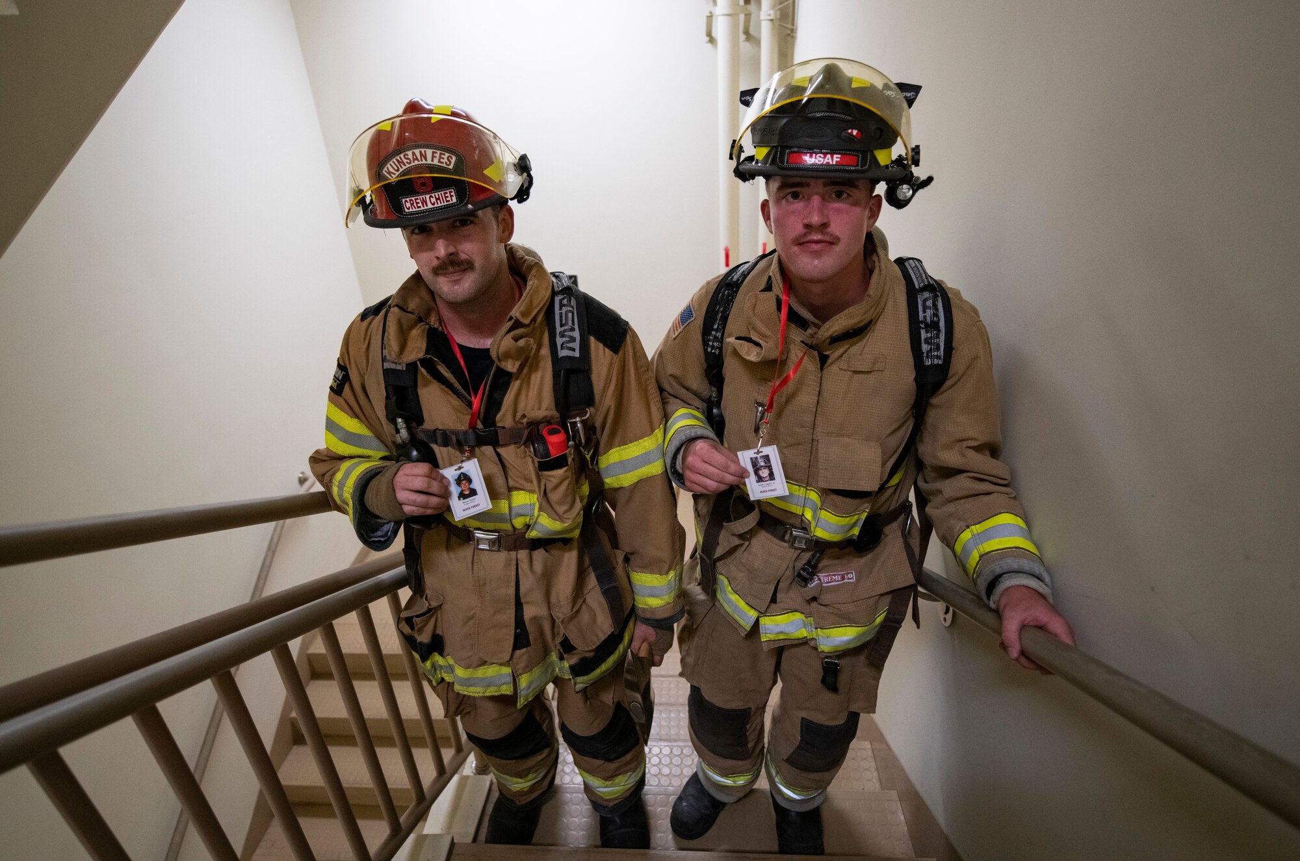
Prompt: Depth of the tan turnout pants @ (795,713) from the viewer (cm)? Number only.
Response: 140.1

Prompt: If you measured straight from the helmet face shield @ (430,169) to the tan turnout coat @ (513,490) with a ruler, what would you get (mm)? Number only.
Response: 585

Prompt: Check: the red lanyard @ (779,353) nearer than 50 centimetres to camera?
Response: No.

